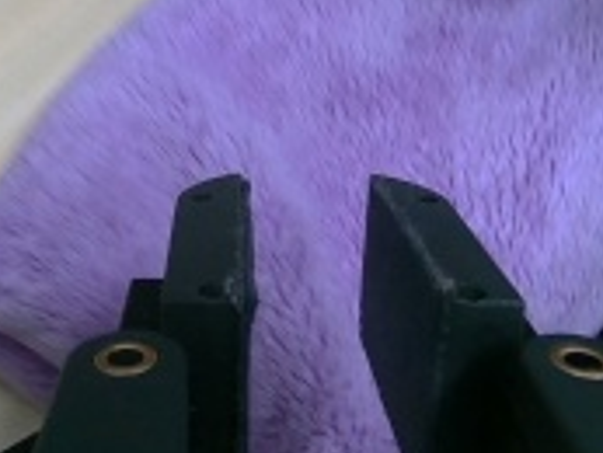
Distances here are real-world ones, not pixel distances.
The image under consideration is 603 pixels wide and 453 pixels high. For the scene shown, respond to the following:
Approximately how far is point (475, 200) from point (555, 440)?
0.133 metres

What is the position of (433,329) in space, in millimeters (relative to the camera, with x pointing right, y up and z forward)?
(13, -10, 79)

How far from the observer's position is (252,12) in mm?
203

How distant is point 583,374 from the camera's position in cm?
7.2

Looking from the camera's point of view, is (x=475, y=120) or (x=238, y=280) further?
(x=475, y=120)

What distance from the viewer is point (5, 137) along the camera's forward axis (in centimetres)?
18.8

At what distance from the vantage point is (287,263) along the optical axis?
159 mm

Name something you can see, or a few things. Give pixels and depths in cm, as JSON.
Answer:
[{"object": "cloth", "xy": [409, 99], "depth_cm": 20.5}]

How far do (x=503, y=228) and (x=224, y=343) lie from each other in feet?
0.426

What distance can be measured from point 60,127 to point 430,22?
0.114 meters

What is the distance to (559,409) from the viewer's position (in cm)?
6.7

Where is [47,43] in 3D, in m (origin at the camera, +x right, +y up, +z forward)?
(-0.072, 0.052, 0.206)

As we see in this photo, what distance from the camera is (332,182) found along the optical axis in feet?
0.607

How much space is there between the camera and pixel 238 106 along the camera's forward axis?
184mm

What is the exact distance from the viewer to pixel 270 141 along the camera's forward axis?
18.2 cm

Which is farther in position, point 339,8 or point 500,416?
point 339,8

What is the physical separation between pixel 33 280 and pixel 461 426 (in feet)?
0.297

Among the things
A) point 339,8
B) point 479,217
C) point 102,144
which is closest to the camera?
point 102,144
